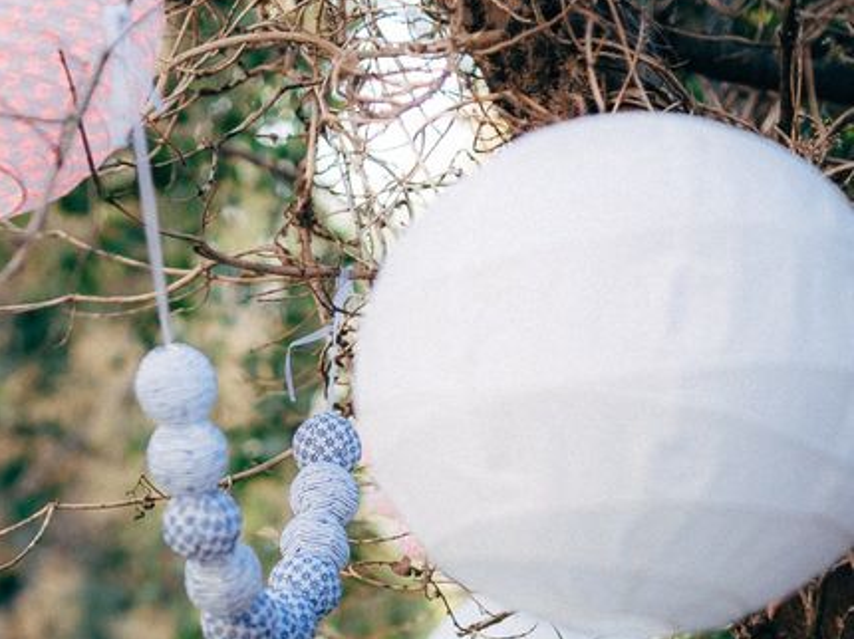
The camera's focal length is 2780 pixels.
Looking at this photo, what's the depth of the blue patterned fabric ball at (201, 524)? Somewhere near 71.2 in.
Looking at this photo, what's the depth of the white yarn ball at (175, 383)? Somewhere near 70.8 in.
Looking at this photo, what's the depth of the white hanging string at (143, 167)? Somewhere near 72.8 in.
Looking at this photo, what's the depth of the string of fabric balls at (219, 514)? Somewhere near 71.4 in.
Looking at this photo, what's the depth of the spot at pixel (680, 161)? Somewhere near 65.2 in.
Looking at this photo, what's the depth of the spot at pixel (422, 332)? Somewhere near 65.6 in.
